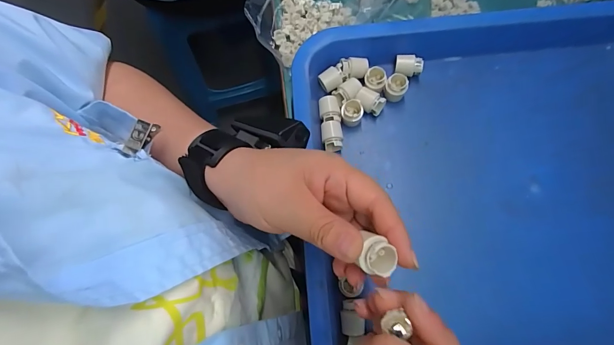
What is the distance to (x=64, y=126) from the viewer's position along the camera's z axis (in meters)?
0.202

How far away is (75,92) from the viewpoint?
0.249 m

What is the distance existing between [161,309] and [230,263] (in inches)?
2.42

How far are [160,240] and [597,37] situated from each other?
0.461 meters

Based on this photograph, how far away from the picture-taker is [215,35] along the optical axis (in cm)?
92.7

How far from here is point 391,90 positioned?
0.341 m

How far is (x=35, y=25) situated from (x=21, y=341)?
8.20 inches

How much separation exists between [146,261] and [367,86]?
25.5 cm

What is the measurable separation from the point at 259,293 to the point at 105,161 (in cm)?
16.4

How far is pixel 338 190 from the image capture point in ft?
0.675

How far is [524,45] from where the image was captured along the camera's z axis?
35.5 centimetres

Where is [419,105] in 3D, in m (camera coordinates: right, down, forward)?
(0.117, -0.070, 0.355)

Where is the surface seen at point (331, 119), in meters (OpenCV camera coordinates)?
(0.024, -0.052, 0.337)

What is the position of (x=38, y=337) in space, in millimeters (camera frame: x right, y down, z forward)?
(-122, 75, 155)

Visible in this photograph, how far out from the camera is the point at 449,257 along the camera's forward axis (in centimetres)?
33.6

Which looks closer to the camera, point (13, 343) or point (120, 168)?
point (13, 343)

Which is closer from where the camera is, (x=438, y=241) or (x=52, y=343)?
(x=52, y=343)

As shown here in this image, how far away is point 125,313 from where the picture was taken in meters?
0.173

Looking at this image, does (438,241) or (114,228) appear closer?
(114,228)

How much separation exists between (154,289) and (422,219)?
260 mm

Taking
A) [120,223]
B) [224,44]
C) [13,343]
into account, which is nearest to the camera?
[13,343]

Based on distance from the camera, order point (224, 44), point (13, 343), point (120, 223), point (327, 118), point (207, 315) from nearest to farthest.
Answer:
point (13, 343) < point (120, 223) < point (207, 315) < point (327, 118) < point (224, 44)

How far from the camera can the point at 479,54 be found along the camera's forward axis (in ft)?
1.181
